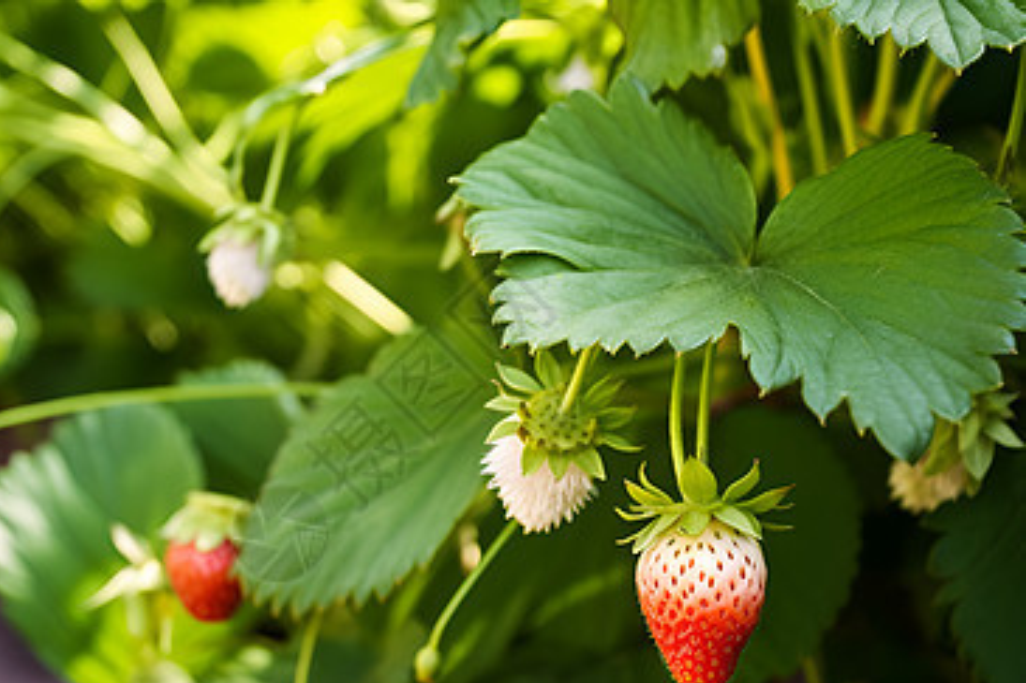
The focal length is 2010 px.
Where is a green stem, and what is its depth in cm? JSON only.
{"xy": [82, 403], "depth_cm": 47.4}
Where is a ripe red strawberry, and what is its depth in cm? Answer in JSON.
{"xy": [701, 600], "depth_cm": 35.1}
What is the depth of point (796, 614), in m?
0.42
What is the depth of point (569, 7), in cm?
47.4
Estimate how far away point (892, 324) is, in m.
0.35
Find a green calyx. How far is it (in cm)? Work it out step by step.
Location: (698, 504)
Endpoints: (619, 512), (791, 487)
Size in the image = sqrt((791 - 619)**2 + (512 - 487)**2) = 174 px
Physical size ~ 3.1 cm
Depth = focal length * physical size / size in the image = 2010 * 3.1 / 174 = 35.8 cm
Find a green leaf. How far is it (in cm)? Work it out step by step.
Location: (77, 541)
Endpoints: (49, 664), (116, 408)
Size in the image = sqrt((116 - 49)**2 + (664 - 408)**2) = 265 px
Physical size ~ 6.8 cm
Depth = focal length * physical size / size in the image = 2010 * 6.8 / 265 = 51.6 cm
